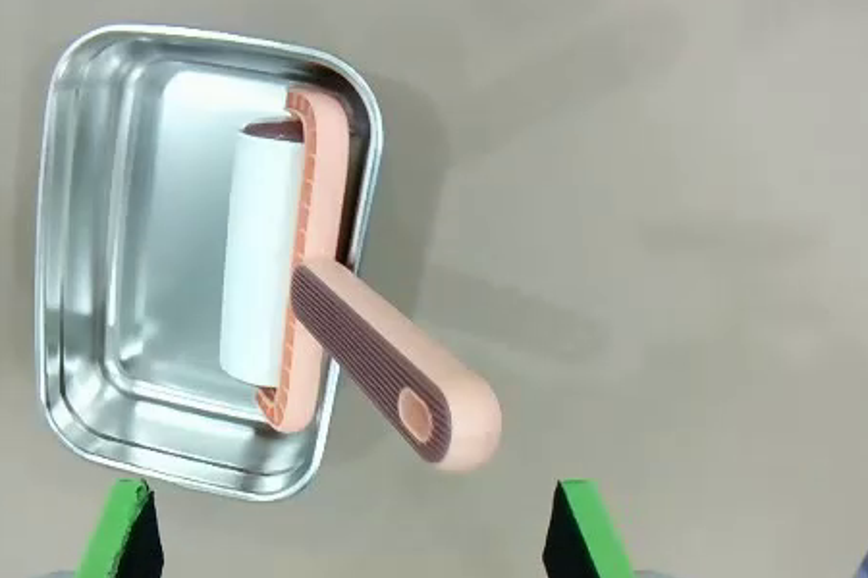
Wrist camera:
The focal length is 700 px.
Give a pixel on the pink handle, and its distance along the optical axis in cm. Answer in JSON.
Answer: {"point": [379, 359], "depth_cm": 19.4}
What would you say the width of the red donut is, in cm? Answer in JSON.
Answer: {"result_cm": null}
